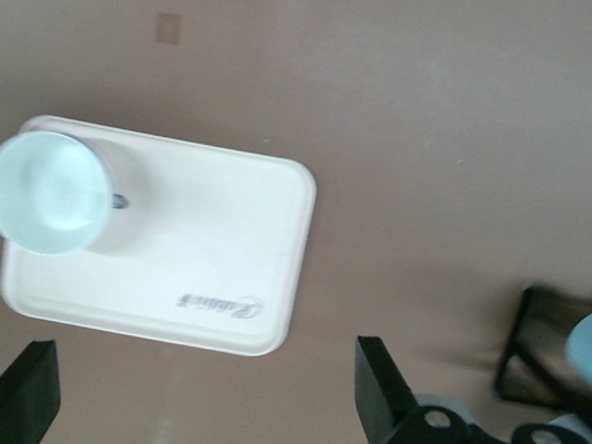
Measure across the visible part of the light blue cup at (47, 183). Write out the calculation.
Real size: about 12.0 cm
Endpoints: (47, 131), (47, 254)
Apparent size = 254 - 131 = 123 px
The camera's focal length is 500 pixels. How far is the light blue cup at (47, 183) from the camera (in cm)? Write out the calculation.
Depth = focal length * real size / apparent size = 500 * 12.0 / 123 = 48.8 cm
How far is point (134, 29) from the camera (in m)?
0.495
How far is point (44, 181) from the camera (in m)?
0.503
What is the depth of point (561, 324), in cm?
53.4
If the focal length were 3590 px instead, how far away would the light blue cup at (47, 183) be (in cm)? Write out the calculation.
Depth = focal length * real size / apparent size = 3590 * 12.0 / 123 = 350.2 cm
